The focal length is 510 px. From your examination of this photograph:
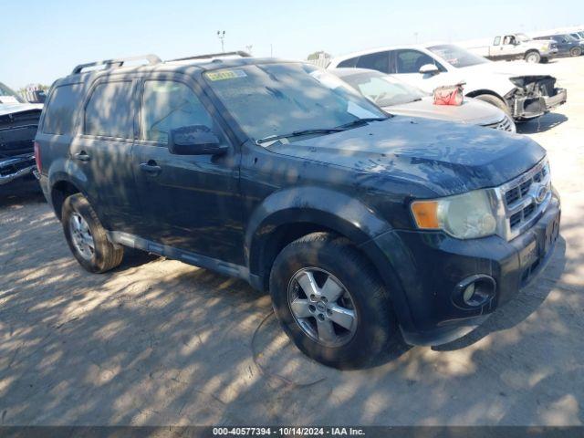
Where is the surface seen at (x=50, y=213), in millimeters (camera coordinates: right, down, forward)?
(-3714, -77, 7875)

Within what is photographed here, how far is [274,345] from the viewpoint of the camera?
11.5 feet

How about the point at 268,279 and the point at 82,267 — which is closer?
the point at 268,279

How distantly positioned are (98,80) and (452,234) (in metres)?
3.51

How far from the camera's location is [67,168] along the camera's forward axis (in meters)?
4.83

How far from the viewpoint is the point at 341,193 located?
2.81m

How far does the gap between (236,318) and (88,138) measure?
2151mm

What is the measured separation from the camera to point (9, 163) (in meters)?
8.17

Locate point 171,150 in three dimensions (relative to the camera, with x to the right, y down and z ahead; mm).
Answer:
(-785, -447, 3322)

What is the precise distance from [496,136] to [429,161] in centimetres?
81

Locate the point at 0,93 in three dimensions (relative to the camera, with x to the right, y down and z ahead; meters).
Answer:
(-6.29, -2.71, 11.04)

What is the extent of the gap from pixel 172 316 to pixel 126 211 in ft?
3.26

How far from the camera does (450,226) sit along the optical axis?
8.55 feet

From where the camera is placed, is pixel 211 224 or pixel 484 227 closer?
pixel 484 227

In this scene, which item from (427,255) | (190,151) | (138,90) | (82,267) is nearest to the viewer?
(427,255)

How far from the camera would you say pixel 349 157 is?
9.74 ft

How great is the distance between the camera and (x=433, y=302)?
2668 mm

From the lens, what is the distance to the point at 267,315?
390 centimetres

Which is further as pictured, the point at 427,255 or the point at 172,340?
the point at 172,340

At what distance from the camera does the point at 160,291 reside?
4.62 meters

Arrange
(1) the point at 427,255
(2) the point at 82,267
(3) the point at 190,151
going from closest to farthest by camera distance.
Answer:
(1) the point at 427,255 < (3) the point at 190,151 < (2) the point at 82,267

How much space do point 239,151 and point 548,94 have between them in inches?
325

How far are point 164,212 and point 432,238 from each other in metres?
2.18
